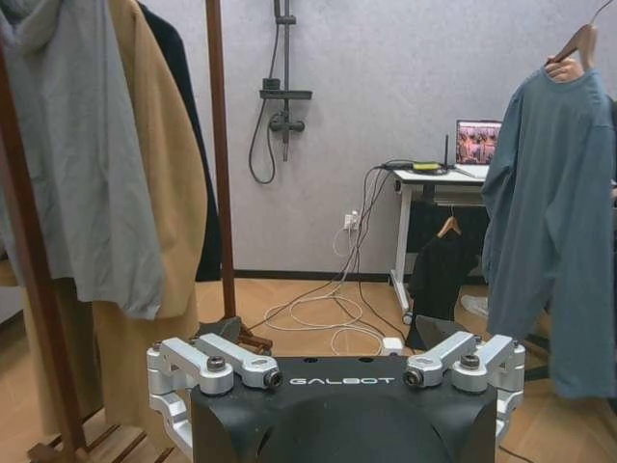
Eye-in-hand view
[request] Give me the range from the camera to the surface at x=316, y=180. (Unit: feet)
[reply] 7.3
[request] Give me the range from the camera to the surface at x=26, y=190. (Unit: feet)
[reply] 2.5
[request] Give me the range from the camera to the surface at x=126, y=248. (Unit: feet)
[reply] 2.3
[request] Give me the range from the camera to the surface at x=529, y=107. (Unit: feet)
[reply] 3.2
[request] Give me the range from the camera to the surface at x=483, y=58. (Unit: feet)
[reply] 6.6
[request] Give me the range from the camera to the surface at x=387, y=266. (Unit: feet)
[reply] 7.8
